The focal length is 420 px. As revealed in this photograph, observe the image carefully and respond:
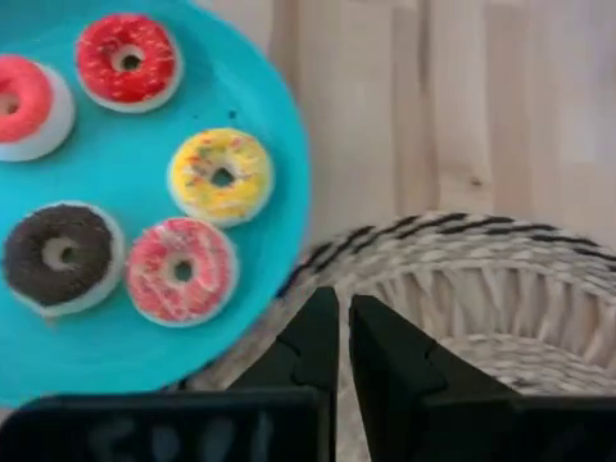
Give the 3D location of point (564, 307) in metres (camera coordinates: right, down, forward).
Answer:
(0.136, 0.041, 0.218)

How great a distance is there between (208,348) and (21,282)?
0.271 ft

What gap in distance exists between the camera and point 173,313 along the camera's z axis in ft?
0.583

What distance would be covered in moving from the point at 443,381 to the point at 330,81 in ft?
0.671

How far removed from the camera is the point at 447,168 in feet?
0.760

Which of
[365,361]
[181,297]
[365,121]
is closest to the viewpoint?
[365,361]

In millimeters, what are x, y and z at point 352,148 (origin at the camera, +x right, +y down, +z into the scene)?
(24, -45, 227)

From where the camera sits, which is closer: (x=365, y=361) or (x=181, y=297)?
(x=365, y=361)

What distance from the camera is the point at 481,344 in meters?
0.208

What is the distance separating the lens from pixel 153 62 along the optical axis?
0.200m

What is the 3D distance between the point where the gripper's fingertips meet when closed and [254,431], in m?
0.076

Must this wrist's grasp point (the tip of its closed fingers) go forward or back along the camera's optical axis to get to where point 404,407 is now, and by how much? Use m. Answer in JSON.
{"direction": "back", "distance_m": 0.047}

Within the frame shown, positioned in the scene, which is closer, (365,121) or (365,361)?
(365,361)

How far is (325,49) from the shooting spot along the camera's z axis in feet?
0.783

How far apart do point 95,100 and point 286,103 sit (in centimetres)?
9.2

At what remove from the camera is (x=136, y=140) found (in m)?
0.210

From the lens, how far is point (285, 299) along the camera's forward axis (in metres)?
0.201

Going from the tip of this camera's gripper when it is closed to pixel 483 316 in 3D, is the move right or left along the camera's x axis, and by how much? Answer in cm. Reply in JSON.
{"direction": "right", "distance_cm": 7.9}

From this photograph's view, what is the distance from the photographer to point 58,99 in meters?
0.192

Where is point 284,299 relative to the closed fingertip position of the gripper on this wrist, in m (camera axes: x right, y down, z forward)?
(-0.022, 0.013, 0.091)

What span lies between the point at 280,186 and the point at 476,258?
0.109 m

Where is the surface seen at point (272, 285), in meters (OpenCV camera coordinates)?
(-0.015, 0.024, 0.182)

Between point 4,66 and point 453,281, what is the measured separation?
0.237m

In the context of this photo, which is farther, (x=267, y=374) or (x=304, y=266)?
(x=304, y=266)

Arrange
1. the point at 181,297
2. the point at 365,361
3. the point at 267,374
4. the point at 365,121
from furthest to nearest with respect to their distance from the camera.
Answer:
the point at 365,121
the point at 181,297
the point at 365,361
the point at 267,374

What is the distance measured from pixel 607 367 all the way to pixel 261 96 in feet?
0.750

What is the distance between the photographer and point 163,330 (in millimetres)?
189
